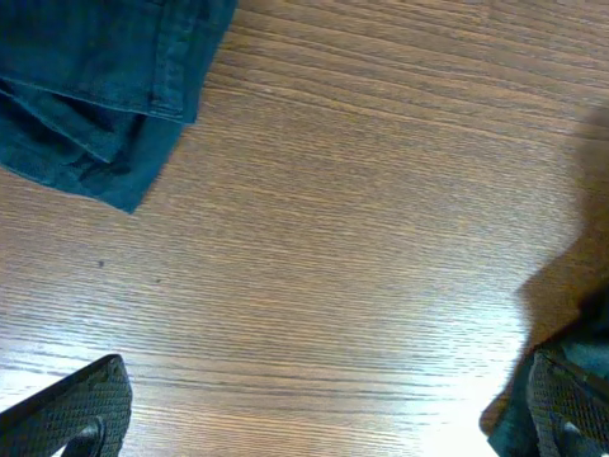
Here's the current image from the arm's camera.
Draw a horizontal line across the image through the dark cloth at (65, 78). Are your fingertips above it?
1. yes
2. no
2. no
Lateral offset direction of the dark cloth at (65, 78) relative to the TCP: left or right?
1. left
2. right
1. left
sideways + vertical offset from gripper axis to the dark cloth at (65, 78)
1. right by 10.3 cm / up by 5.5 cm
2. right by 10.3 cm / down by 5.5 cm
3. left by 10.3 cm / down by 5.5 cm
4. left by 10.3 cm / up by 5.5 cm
4. left by 10.3 cm / up by 5.5 cm
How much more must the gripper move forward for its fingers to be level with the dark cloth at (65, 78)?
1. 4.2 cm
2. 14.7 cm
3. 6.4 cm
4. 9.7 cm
4. 9.7 cm
